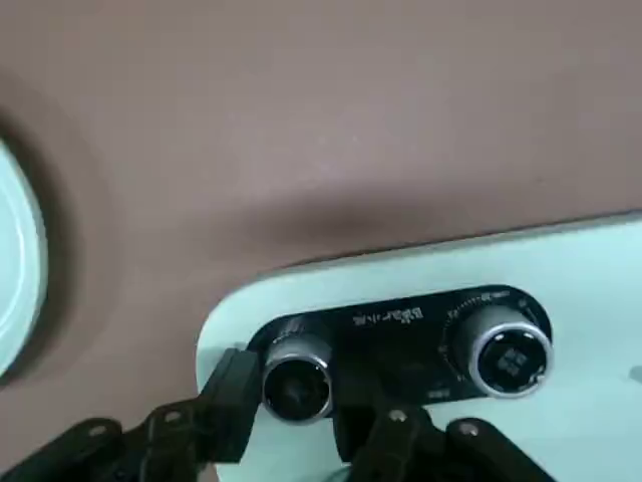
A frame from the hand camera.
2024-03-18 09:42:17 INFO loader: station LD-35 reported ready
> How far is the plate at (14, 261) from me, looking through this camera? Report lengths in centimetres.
23.0
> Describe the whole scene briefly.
A pale mint-green appliance with a dark control panel and two silver-rimmed knobs sits on a brownish-pink surface. A black gripper reaches in from the bottom, with its jaws around the left knob. Part of a round, pale object shows at the left edge.
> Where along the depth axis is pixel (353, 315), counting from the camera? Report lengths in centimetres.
17.0
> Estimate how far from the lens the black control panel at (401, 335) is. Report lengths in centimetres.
17.1
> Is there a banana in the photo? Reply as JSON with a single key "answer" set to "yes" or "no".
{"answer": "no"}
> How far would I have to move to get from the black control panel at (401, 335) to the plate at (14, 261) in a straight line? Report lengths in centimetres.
22.9
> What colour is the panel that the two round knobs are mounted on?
Black
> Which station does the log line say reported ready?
LD-35
